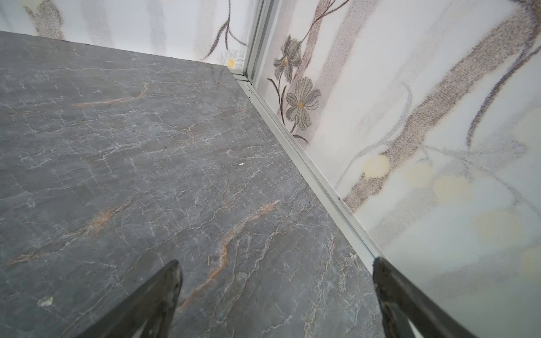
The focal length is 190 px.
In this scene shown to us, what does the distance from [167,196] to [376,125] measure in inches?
12.19

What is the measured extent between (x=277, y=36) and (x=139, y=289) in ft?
1.687

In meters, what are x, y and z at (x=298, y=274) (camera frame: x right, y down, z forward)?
(0.023, 0.113, 0.205)

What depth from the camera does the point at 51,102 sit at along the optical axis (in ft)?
0.765

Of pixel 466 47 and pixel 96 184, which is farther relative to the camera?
pixel 466 47

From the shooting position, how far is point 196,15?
0.421m

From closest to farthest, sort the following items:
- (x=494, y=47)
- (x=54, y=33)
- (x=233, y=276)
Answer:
(x=233, y=276)
(x=494, y=47)
(x=54, y=33)

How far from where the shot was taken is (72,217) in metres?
0.166

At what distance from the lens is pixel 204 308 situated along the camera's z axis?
158mm

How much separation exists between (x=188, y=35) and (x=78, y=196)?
0.398m

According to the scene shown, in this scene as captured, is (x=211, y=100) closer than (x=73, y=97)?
No

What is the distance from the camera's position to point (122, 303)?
0.069m

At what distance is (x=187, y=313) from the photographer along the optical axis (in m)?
0.152

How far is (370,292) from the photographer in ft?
0.726

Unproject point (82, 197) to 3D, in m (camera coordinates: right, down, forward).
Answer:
(-0.182, 0.031, 0.179)

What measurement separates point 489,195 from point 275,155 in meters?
0.273

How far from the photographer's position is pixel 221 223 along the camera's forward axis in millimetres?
211

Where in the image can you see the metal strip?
(307, 166)
